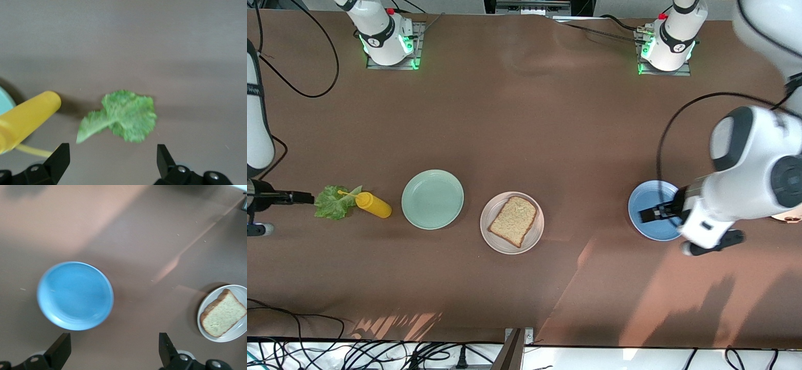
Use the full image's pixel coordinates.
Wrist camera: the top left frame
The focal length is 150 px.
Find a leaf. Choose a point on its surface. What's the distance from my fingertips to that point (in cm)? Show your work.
Where the fingertips would meet: at (114, 147), depth: about 16.4 cm
Leaf: at (122, 117), depth: about 30.4 cm
Forward = object depth - fingertip depth = 30.4 - 16.4 = 14.0 cm
Right of the fingertips: about 0.8 cm
Down from the fingertips: about -1.0 cm
Total distance = sqrt(forward^2 + right^2 + down^2) = sqrt(14.0^2 + 0.8^2 + (-1.0)^2) = 14.1 cm
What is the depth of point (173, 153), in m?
0.34
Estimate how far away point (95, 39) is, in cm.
27.8
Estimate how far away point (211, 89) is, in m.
0.29
